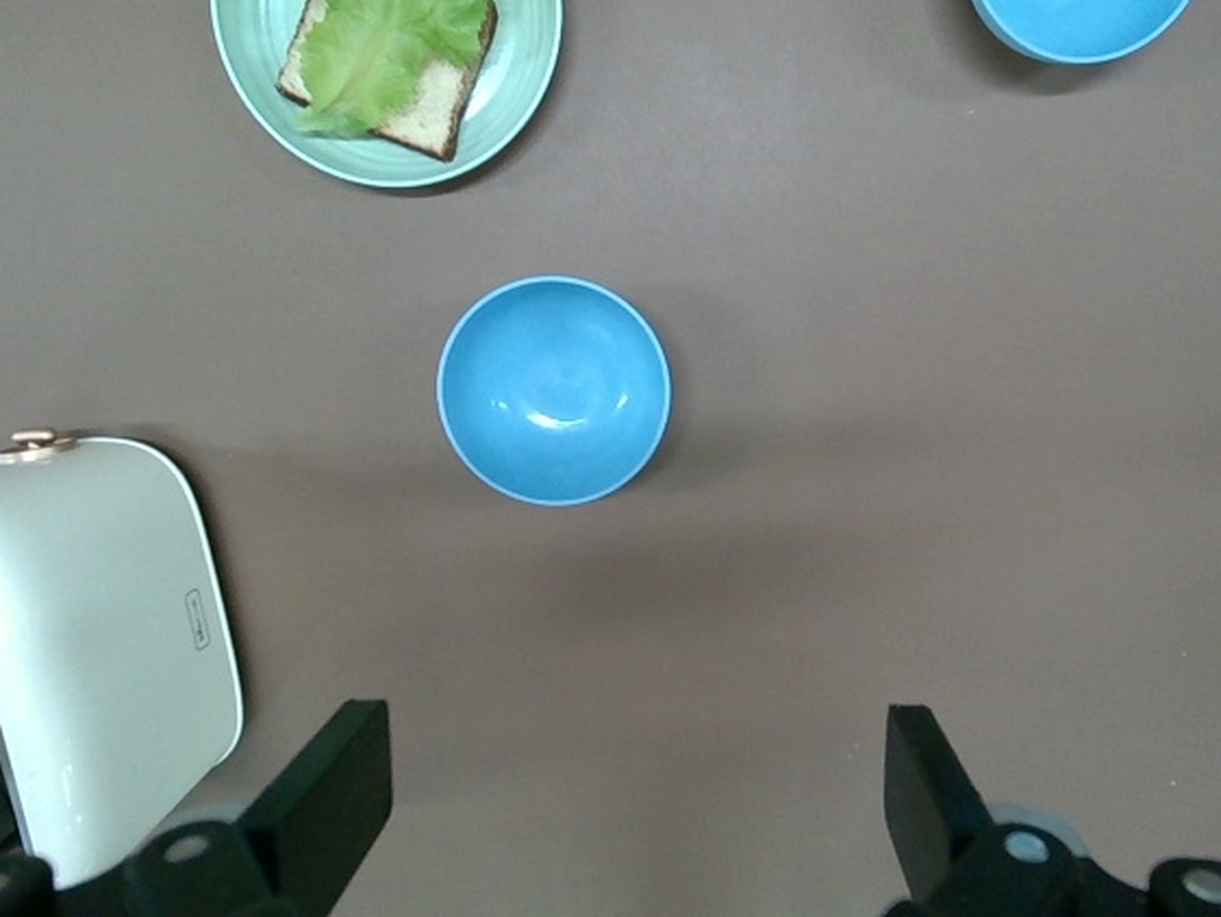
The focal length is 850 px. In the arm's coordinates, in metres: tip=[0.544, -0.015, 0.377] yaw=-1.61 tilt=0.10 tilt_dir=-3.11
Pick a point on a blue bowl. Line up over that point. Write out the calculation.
Blue bowl: at (550, 368)
Spot straight below the gripper: (674, 389)
Offset right in the image ≈ -0.076 m
Offset up in the image ≈ 0.017 m
Image right, in the arm's axes = (cos(yaw), sin(yaw)) = (cos(-1.61), sin(-1.61)) = (-0.039, -0.999)
Image up, in the arm's axes = (-sin(yaw), cos(yaw)) = (0.999, -0.039)
Move = offset right · image right + offset up · image up = -0.076 · (-0.039, -0.999) + 0.017 · (0.999, -0.039) = (0.020, 0.075) m
Target = tip + move = (0.544, -0.015) + (0.020, 0.075) = (0.564, 0.060) m
Distance to move = √(0.020² + 0.075²) = 0.078 m
Lined up already (within 0.02 m)? 0.078 ≥ 0.02, so no
